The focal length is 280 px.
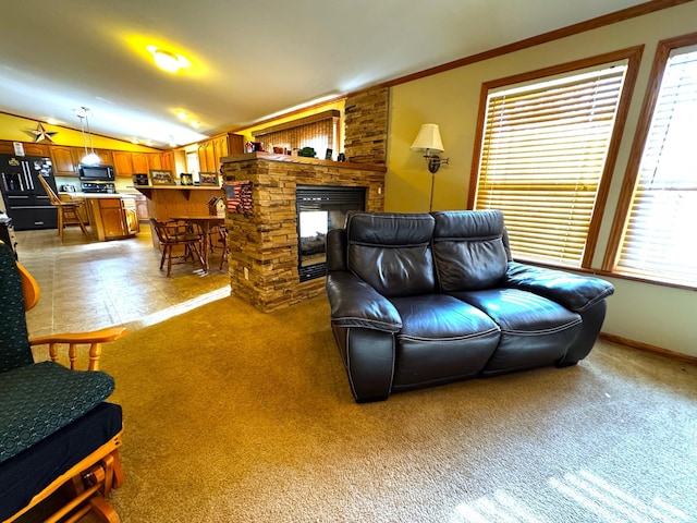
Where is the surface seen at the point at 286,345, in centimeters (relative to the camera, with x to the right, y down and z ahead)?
(-47, 64, 213)

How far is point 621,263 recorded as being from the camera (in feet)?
7.34

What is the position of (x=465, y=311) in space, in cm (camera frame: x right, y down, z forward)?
(70, 30, 168)

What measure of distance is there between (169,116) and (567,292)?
6812 millimetres

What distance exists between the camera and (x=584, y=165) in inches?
90.0

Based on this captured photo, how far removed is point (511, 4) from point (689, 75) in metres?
1.24

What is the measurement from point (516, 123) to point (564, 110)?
1.14 ft

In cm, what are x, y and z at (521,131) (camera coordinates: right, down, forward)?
(156, -117, 254)

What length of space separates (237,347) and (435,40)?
3.09 m

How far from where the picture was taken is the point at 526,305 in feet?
5.62

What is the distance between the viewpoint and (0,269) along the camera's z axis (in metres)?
1.08

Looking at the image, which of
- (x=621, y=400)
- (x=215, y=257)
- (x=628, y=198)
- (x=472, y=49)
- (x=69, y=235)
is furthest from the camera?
(x=69, y=235)

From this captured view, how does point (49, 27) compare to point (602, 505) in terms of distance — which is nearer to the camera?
point (602, 505)

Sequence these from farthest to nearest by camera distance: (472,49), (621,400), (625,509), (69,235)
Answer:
(69,235)
(472,49)
(621,400)
(625,509)

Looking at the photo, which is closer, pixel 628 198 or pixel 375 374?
pixel 375 374

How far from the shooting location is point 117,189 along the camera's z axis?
334 inches

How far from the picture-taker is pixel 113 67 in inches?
147

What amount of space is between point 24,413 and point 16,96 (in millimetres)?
8364

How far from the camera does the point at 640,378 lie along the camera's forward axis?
1.83m

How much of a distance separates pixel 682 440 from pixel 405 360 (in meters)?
1.39

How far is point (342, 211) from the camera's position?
135 inches

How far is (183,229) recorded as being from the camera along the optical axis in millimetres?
4465

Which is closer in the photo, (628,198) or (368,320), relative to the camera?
(368,320)
